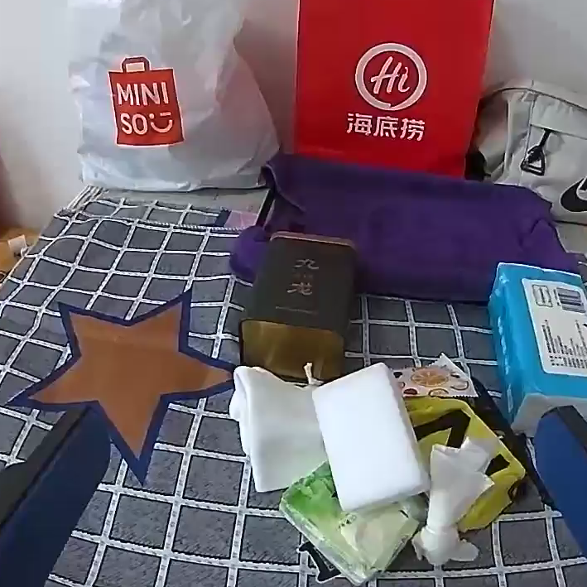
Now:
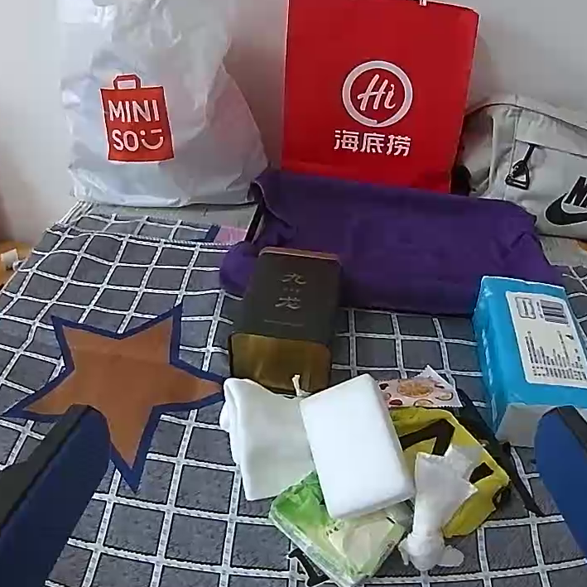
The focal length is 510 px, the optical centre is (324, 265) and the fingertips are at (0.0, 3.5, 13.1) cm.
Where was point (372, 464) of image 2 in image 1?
[385, 455]
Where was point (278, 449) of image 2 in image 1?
[290, 439]
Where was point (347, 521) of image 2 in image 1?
[359, 514]
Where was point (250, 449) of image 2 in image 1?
[261, 439]
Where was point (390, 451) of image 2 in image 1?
[404, 442]
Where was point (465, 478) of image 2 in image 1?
[481, 470]
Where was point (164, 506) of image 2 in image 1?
[172, 497]
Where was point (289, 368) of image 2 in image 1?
[301, 356]
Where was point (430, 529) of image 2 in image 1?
[445, 523]
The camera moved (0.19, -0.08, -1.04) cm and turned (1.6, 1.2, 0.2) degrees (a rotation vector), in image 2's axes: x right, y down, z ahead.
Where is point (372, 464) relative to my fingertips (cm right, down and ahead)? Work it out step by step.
In image 1: (385, 455)
Lens distortion: too large to triangulate
Estimated depth ~ 27.9 cm
Right of the camera ~ 2.8 cm
Down from the camera ~ 11.6 cm
From the fingertips = (right, down, depth) - fingertips = (2.8, 11.6, 27.9) - (0.0, 3.5, 13.1) = (2.8, 8.1, 14.8) cm
Would the fingertips close on that exact spot? no
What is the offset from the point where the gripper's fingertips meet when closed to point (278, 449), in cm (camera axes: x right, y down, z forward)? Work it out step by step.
In image 1: (290, 439)
Lens distortion: small
Corrected for the turn = (290, 439) rotated by (-1.6, -1.2, -0.2) degrees = (279, 455)
Shift in y = 455 - 449 = 6 px, too small to triangulate
Estimated depth ~ 32.5 cm
Right of the camera ~ -3.0 cm
Down from the camera ~ 12.3 cm
From the fingertips = (right, down, depth) - fingertips = (-3.0, 12.3, 32.5) - (0.0, 3.5, 13.1) = (-3.0, 8.8, 19.4) cm
Would the fingertips close on that exact spot? no
